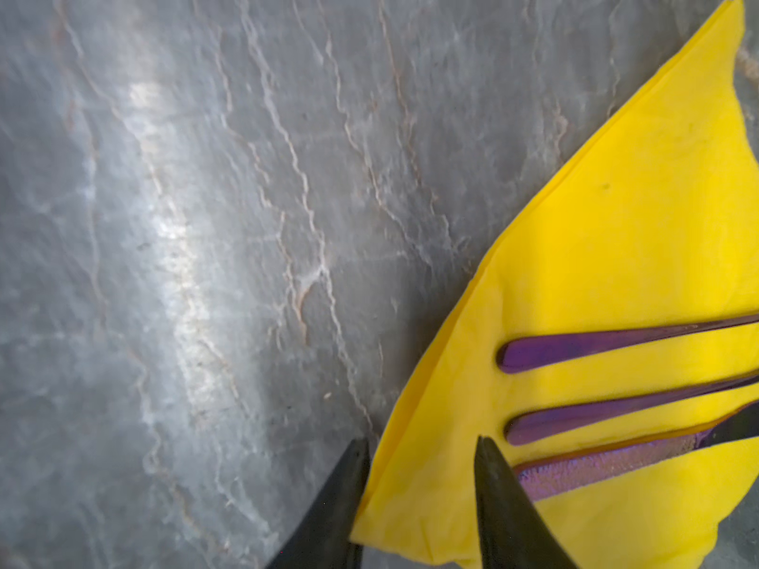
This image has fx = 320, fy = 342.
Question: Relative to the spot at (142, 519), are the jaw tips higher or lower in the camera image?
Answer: Higher

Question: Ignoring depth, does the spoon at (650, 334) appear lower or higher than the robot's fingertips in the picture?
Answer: Higher

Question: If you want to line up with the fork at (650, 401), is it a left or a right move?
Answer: Right

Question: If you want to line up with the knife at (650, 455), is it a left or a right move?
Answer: Right

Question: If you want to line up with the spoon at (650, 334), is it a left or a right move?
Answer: Right

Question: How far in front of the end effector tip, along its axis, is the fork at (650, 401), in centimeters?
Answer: Approximately 4.0 centimeters

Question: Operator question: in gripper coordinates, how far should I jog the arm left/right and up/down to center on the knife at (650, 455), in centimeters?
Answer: Right: 10.6 centimeters and down: 4.7 centimeters

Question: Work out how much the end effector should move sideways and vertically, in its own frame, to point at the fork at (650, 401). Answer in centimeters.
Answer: Right: 10.3 centimeters and down: 2.4 centimeters

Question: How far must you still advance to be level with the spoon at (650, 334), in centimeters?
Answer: Approximately 4.7 centimeters

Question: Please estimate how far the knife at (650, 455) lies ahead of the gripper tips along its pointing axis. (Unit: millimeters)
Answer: Approximately 33 millimeters

